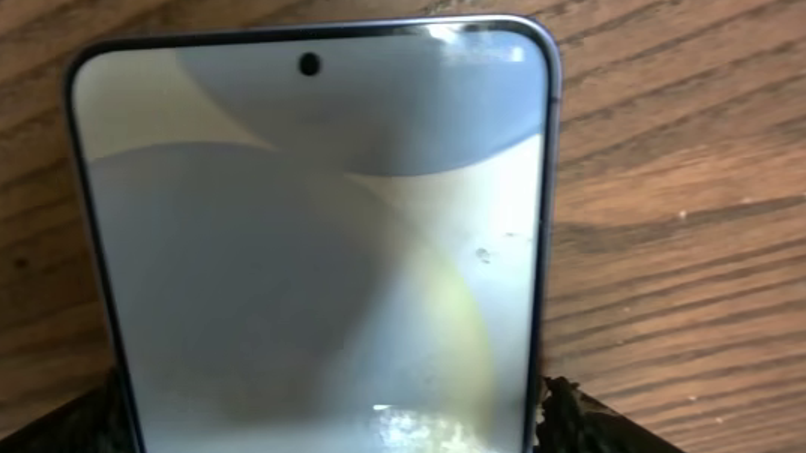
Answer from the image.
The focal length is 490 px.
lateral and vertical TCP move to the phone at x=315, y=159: 4 millimeters to the left; 49 millimeters up
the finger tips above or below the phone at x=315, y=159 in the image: below
